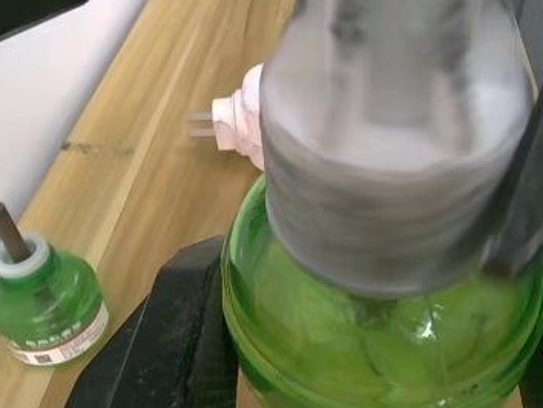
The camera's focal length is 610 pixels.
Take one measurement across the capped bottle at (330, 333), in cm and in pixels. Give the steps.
True size ≈ 3.7 cm
Opposite edges: (222, 302), (516, 386)
Size in pixels = √((516 - 222)² + (386 - 302)²) = 306 px
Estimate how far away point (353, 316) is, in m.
0.07
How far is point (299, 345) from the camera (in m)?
0.07
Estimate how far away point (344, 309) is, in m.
0.07
